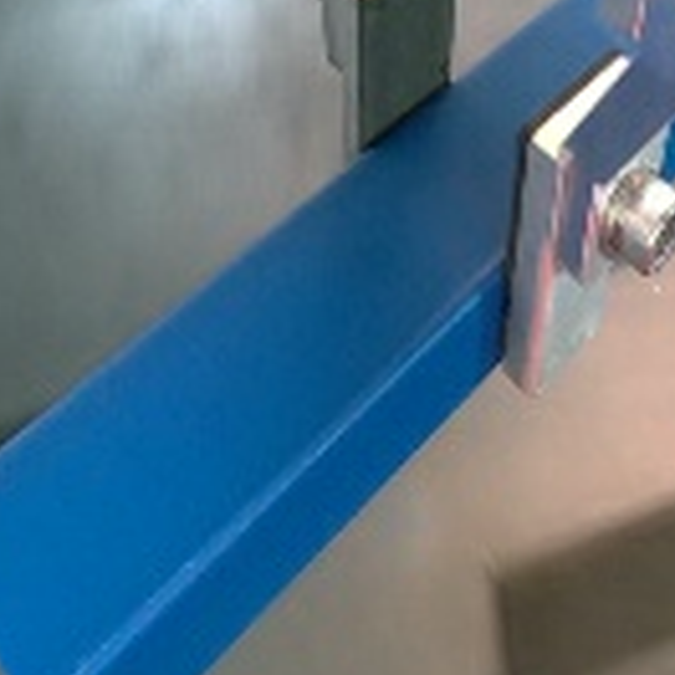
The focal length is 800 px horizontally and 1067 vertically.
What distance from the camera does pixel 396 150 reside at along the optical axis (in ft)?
0.512

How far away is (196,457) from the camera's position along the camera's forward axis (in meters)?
0.120

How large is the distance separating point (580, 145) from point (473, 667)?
0.657 feet

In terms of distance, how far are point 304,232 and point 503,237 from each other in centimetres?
3.6

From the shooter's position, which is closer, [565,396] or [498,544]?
[498,544]

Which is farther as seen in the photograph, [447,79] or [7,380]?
[7,380]

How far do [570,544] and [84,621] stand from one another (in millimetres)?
195

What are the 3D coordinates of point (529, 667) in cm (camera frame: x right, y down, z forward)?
(6.6, 8.5, 26.5)

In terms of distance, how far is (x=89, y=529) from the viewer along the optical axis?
0.114 meters

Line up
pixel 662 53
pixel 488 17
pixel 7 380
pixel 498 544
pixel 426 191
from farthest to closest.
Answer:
pixel 488 17
pixel 7 380
pixel 498 544
pixel 426 191
pixel 662 53

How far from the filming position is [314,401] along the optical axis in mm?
126

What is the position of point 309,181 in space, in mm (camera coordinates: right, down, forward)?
(-11, -50, 351)

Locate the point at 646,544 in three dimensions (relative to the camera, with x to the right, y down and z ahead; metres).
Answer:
(0.108, 0.054, 0.269)

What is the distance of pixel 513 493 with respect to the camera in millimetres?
319

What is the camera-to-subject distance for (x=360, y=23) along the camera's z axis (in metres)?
0.144

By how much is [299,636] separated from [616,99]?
21.3cm

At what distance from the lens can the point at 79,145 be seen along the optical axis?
33.5 centimetres

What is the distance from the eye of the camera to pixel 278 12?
34.7cm

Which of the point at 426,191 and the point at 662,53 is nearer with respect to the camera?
the point at 662,53

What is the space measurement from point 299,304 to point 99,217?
0.221m

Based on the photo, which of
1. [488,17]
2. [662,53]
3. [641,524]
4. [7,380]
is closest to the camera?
[662,53]

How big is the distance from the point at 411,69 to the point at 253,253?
0.139ft

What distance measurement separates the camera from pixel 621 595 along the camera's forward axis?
0.269 metres
